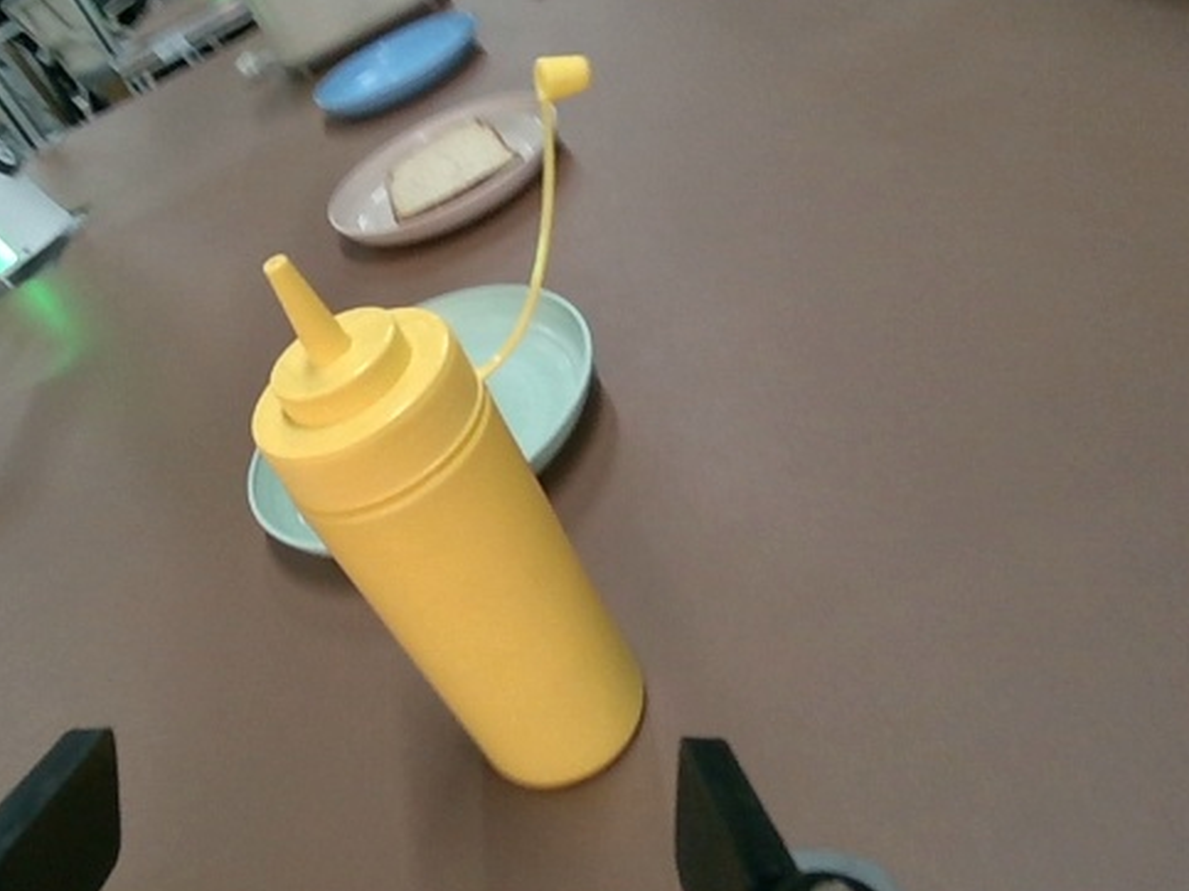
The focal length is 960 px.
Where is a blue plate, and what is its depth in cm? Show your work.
Location: (417, 55)
Edges: (320, 105), (477, 27)
Size in pixels = √((477 − 320)² + (105 − 27)²) = 175 px
True size ≈ 18.9 cm
Distance = focal length × true size ÷ size in pixels = 960 × 18.9 ÷ 175 = 103.7 cm
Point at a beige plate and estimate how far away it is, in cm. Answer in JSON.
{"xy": [360, 215], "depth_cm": 77.2}
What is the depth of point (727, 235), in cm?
54.2
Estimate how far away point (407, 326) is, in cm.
25.4
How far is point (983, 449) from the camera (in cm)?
35.4
